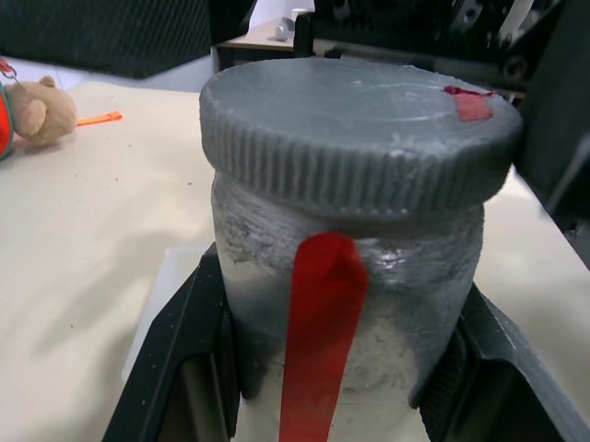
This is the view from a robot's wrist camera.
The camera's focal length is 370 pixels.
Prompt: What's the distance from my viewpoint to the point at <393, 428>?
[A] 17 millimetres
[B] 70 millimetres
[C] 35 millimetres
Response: B

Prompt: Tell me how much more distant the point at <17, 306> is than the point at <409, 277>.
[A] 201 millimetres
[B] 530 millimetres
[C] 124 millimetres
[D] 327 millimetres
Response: A

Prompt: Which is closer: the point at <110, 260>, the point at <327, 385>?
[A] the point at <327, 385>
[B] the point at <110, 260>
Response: A

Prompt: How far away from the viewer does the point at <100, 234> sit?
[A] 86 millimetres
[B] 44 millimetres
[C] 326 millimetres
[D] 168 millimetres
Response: C

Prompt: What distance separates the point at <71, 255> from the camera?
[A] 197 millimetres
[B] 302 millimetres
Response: B

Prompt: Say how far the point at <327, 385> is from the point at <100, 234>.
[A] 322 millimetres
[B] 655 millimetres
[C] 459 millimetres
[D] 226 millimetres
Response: A

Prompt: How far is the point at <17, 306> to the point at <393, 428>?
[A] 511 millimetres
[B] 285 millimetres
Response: B

